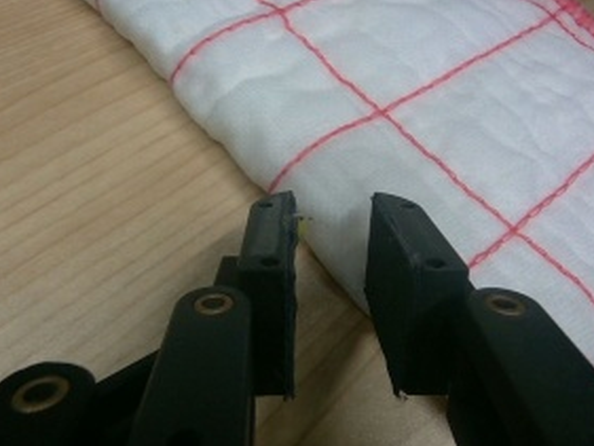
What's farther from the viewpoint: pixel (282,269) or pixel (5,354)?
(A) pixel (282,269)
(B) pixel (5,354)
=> (B) pixel (5,354)
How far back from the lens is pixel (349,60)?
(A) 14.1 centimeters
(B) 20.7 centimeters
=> (A) 14.1 centimeters
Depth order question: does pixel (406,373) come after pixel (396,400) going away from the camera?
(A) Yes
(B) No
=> (B) No
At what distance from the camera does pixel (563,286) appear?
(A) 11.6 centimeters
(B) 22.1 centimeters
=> (A) 11.6 centimeters
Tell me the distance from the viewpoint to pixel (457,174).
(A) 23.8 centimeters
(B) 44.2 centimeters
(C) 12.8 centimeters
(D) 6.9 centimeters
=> (C) 12.8 centimeters
